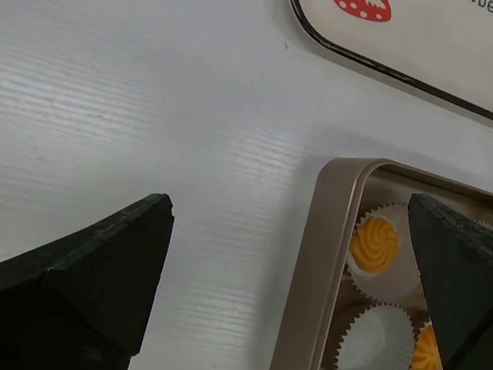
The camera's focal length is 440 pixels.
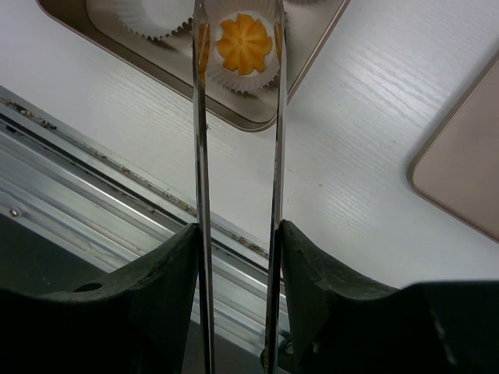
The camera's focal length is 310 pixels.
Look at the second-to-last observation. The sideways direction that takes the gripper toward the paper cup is right.
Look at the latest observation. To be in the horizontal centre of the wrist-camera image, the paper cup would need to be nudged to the right.
